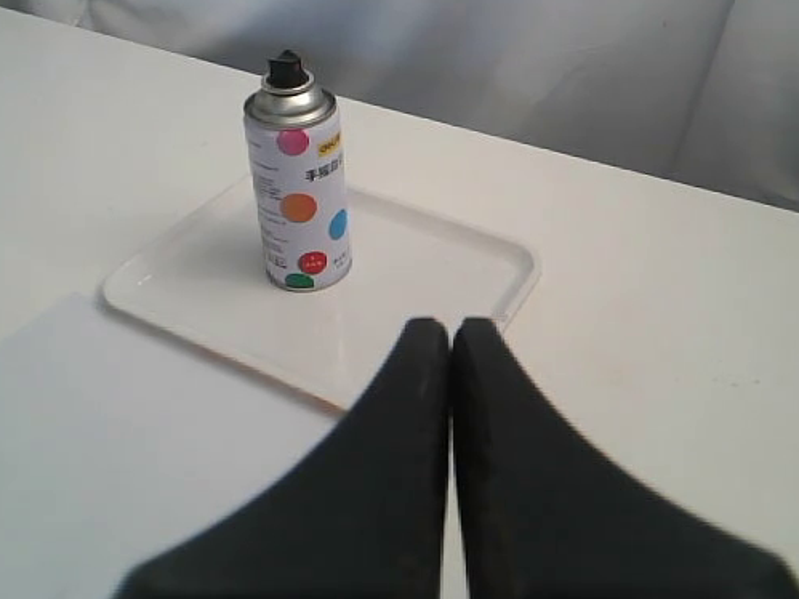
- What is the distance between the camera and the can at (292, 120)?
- about 46.0 cm
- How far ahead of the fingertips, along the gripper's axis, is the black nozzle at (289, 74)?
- about 36.1 cm
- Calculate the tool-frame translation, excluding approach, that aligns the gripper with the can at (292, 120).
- 8.3 cm left, 4.4 cm down
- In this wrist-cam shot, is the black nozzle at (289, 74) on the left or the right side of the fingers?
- left
